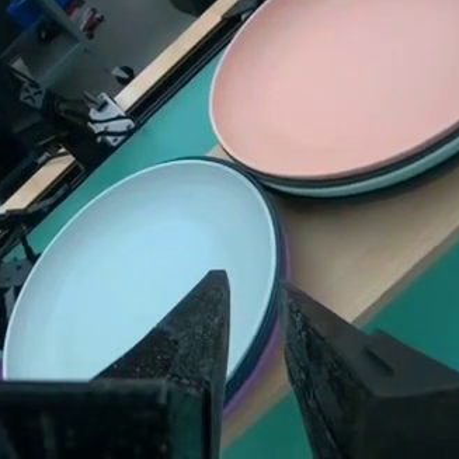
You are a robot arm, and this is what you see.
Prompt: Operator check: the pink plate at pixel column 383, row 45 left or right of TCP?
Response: Right

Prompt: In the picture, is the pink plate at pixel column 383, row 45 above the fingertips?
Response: Yes

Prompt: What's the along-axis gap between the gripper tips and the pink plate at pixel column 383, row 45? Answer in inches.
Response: Approximately 7.9in

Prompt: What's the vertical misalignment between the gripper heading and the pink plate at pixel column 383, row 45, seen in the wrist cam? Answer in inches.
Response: 2.0in up

